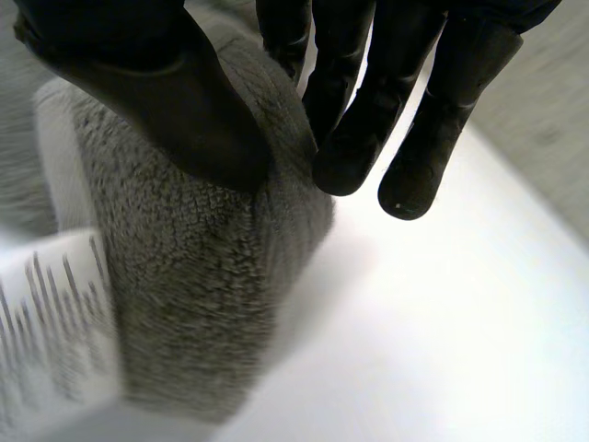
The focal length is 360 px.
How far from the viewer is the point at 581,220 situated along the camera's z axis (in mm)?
569

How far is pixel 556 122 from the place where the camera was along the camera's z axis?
0.568 m

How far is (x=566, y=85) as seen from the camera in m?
0.550

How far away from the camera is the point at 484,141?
63.0 cm

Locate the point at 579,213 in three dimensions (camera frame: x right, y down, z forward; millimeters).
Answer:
(457, -8, 569)

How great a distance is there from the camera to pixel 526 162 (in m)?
0.605

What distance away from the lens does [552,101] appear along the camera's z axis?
0.566 metres

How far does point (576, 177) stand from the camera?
0.564 meters

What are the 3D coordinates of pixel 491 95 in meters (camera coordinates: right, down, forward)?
(0.346, -0.212, 0.621)

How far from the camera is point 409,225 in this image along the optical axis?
404 millimetres

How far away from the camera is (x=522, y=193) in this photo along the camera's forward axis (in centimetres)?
57.3

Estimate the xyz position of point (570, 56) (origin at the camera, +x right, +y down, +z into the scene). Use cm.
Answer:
(42.0, -24.3, 54.2)

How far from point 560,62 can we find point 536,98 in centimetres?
5.7
